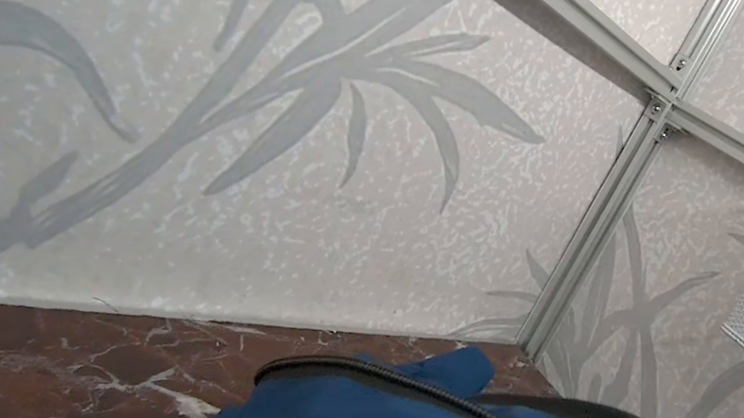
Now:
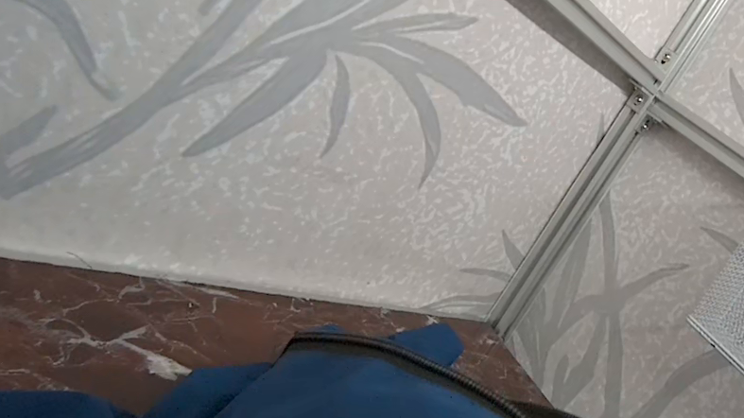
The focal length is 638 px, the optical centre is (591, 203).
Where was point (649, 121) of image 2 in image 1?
[668, 129]
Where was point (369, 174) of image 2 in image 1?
[389, 201]
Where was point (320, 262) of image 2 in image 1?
[346, 293]
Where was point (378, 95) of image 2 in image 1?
[395, 120]
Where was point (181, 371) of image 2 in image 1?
[211, 410]
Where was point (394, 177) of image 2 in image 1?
[415, 202]
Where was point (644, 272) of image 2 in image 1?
[672, 283]
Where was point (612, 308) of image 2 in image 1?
[642, 322]
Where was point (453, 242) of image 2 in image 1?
[477, 265]
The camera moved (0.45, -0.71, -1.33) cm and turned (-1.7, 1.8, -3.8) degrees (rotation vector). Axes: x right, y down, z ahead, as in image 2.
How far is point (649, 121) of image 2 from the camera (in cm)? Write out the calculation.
Same point in image 1: (668, 129)
Lens distortion: small
Corrected for the turn = (668, 129) rotated by (1.7, -1.8, 3.8) degrees = (653, 115)
Parallax in y = 115 - 121 = -6 px, too small to triangulate
Depth ≈ 87.6 cm
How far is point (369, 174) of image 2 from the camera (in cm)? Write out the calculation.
Same point in image 1: (389, 201)
Lens distortion: small
Corrected for the turn = (389, 201) rotated by (1.7, -1.8, 3.8) degrees = (368, 168)
Parallax in y = 168 - 174 = -6 px, too small to triangulate
Depth ≈ 66.4 cm
